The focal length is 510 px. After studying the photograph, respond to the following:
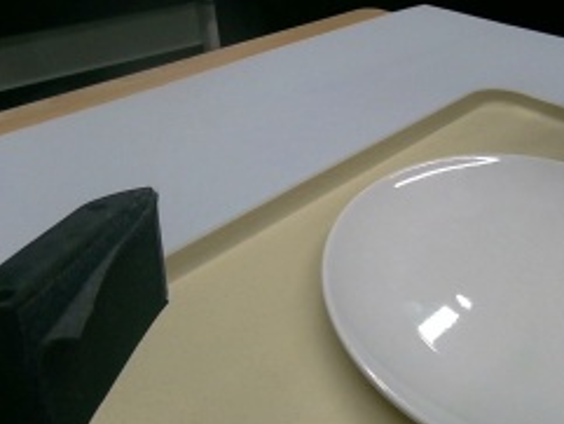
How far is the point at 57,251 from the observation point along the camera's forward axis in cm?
7.1

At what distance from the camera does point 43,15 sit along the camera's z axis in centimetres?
161.1

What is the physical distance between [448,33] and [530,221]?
0.363 metres

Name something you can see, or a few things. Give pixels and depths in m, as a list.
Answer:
- plate [504,291]: 0.242 m

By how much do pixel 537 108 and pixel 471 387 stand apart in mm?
269

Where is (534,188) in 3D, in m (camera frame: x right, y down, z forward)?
(0.160, -0.015, 0.304)

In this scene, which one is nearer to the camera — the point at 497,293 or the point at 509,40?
the point at 497,293

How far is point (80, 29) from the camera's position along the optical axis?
5.480 feet

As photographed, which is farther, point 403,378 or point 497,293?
point 497,293

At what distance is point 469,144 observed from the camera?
0.355 m

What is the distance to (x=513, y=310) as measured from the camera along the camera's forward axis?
0.231m

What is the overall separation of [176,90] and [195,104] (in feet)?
0.127

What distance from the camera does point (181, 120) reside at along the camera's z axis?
1.378ft

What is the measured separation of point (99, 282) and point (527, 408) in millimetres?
180

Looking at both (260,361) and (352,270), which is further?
(352,270)

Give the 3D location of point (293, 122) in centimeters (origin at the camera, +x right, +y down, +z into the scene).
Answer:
(1.0, -7.1, 40.7)

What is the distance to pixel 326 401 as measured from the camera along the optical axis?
0.674 feet

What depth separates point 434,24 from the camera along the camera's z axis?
60.0 centimetres
